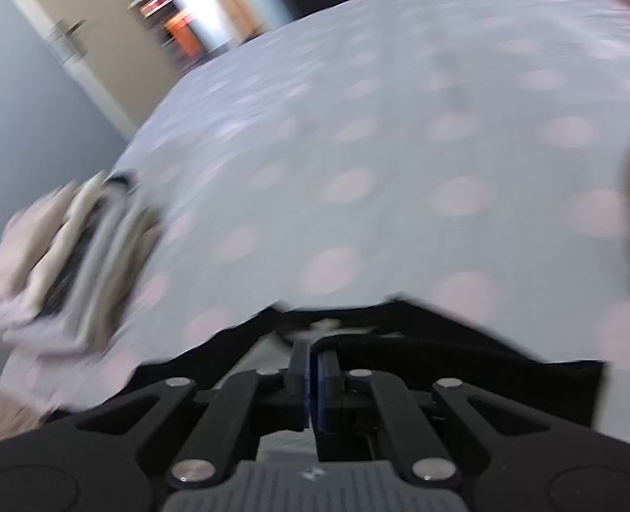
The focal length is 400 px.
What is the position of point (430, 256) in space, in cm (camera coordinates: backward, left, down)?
(-45.5, -13.1, 0.1)

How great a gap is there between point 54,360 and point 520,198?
847 millimetres

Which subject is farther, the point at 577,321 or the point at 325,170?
the point at 325,170

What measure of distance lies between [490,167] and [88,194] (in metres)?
0.656

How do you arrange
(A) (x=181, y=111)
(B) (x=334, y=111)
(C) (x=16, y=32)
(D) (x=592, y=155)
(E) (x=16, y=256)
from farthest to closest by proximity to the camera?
(C) (x=16, y=32) > (A) (x=181, y=111) > (B) (x=334, y=111) > (E) (x=16, y=256) > (D) (x=592, y=155)

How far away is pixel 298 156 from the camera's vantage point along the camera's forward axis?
0.703 m

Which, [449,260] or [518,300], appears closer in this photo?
[518,300]

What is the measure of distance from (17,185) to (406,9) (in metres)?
1.770

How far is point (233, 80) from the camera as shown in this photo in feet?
3.812

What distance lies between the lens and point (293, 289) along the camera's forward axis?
516 millimetres

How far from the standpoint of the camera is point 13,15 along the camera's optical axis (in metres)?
1.388

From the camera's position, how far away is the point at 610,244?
1.149 ft

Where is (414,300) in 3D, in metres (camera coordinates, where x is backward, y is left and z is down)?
(-0.428, -0.107, 0.047)

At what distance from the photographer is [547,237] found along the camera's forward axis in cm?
39.6

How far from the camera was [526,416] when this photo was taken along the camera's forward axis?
7.0 cm

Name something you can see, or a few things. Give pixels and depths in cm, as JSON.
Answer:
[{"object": "black sleeve", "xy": [514, 379], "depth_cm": 30.0}]

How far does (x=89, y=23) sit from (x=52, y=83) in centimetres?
44.9

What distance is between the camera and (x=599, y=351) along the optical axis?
0.978 feet
